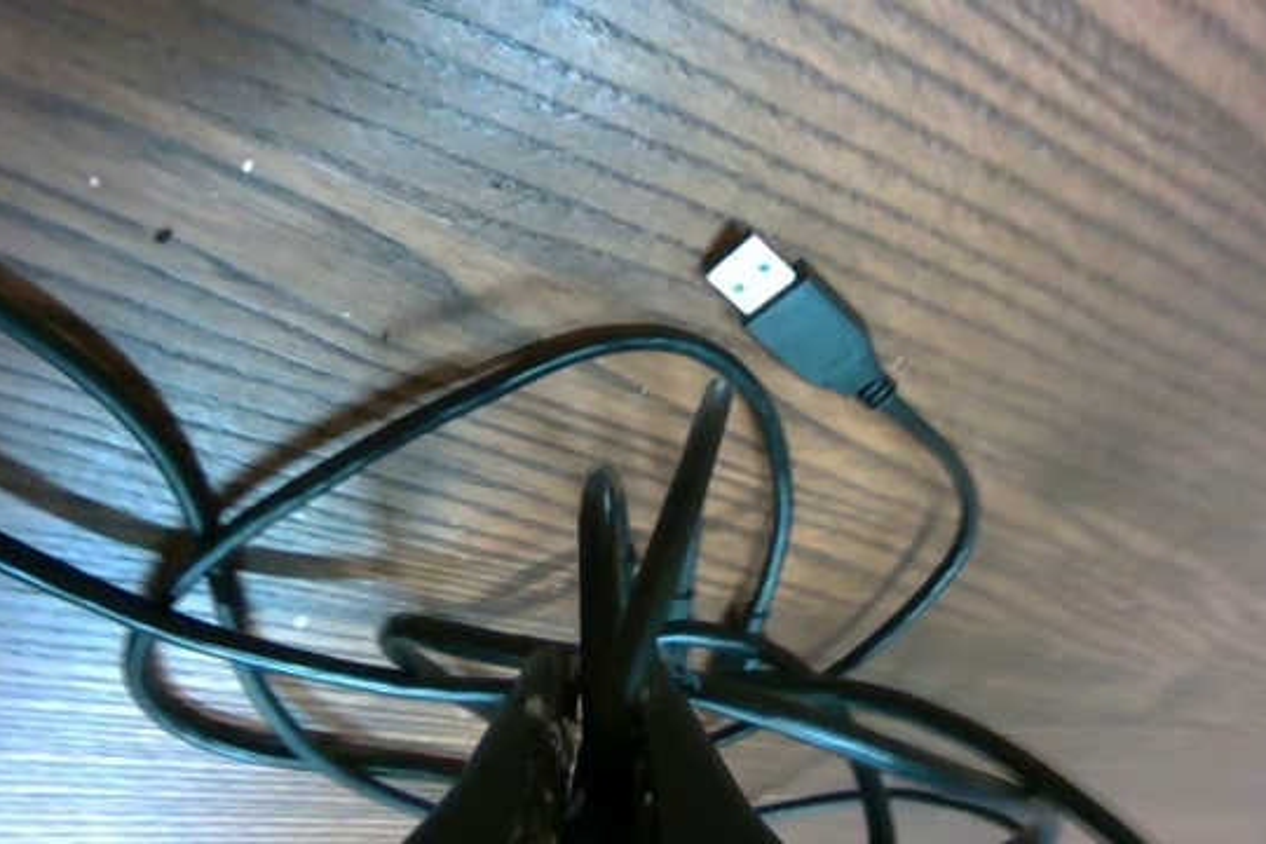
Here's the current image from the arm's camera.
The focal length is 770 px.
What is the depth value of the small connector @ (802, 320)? 14.7 centimetres.
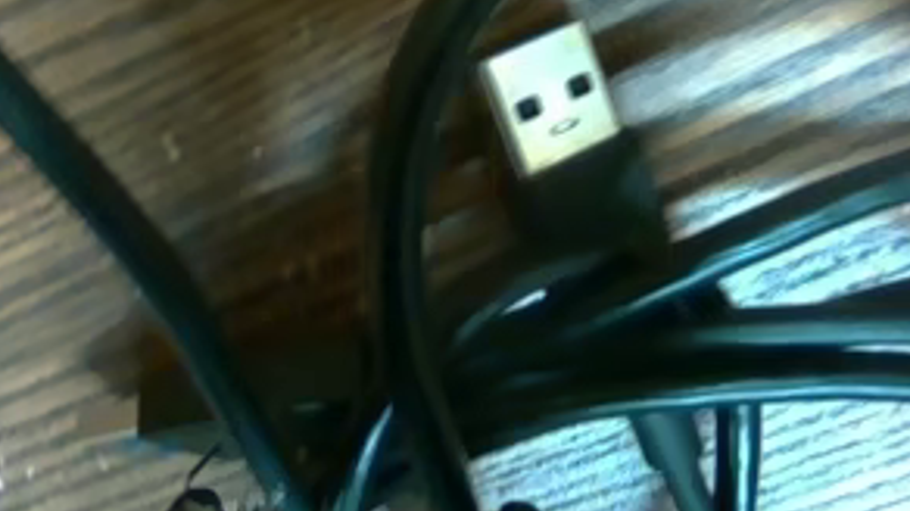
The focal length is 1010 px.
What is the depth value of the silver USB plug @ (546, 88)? 10.2 centimetres.
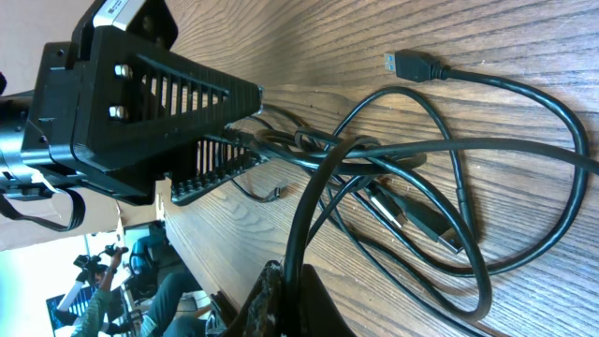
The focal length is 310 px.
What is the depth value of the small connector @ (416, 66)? 17.5 centimetres.
